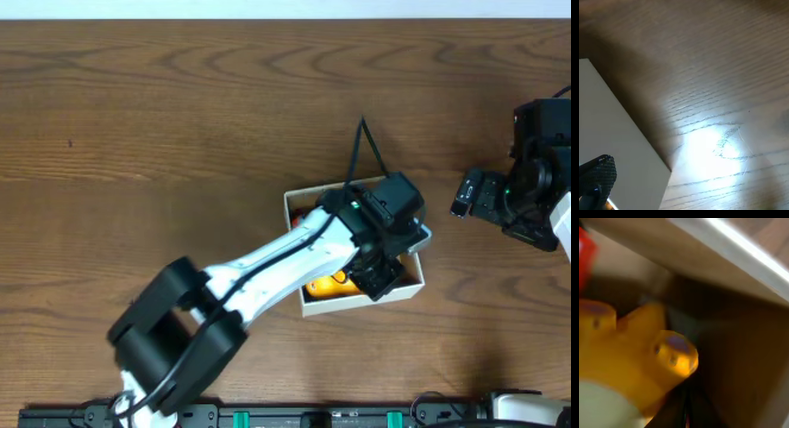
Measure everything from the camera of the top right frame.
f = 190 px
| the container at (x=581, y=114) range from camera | 19 centimeters |
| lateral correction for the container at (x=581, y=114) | Left |
